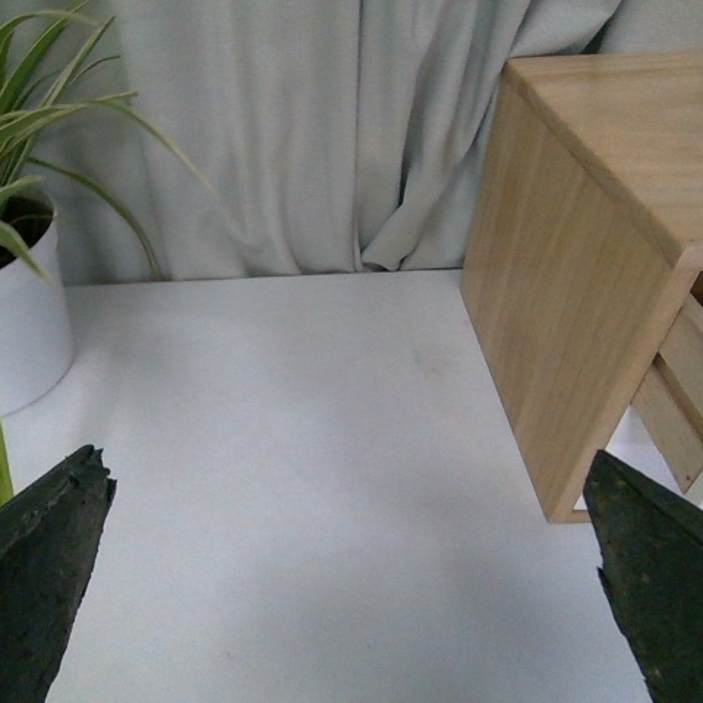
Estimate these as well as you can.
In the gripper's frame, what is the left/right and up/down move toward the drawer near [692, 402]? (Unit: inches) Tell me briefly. It's 6.7 in right and 3.0 in down.
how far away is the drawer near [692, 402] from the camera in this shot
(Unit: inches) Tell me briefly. Its depth is about 10.0 in.
